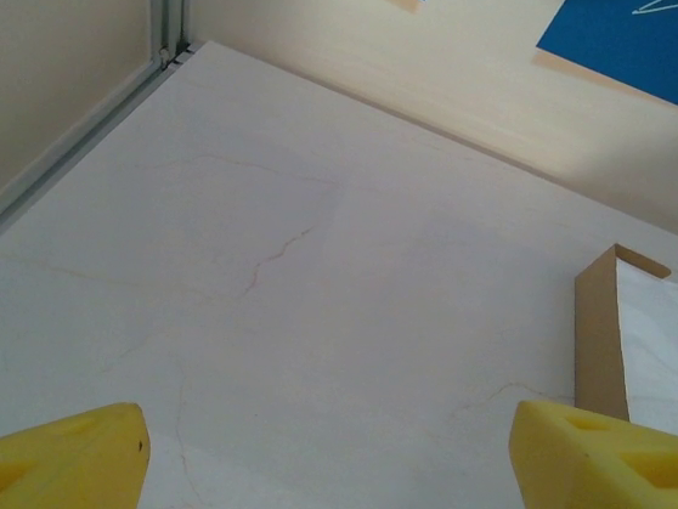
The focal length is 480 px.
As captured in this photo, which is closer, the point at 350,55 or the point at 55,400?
the point at 55,400

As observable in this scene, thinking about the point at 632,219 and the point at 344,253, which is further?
the point at 632,219

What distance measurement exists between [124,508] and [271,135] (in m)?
0.438

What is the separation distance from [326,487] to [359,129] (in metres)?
0.372

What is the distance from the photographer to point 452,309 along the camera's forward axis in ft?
1.362

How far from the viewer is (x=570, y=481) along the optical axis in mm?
75

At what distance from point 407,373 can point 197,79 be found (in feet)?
1.238

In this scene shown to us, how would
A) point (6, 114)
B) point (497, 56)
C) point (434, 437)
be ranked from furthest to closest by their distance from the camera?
point (497, 56)
point (6, 114)
point (434, 437)

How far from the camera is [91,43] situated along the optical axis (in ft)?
1.477

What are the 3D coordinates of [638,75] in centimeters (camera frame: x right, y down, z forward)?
(30.4, -18.1, 48.9)

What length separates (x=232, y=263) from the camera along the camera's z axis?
1.246 ft

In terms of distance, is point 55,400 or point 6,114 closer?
point 55,400

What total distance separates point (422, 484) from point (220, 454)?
133 mm

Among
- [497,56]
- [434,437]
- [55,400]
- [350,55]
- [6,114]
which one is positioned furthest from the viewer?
[350,55]

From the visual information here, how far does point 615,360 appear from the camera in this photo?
0.372 m

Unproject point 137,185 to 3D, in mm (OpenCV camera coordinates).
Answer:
(-172, -59, 401)

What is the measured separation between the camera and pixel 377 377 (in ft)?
1.166

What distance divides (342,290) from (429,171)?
20.1 cm

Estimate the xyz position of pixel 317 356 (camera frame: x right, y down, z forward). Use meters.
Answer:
(-0.016, 0.075, 0.352)

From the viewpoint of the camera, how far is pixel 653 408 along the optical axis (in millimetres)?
354

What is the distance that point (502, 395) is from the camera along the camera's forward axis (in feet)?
1.235

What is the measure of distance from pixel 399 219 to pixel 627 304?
208 millimetres

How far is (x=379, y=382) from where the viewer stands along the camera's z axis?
1.159 ft
